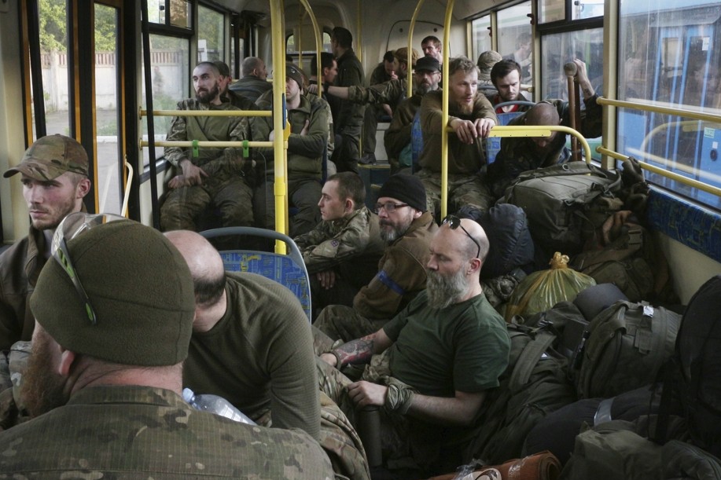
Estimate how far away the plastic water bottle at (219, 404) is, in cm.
157.2
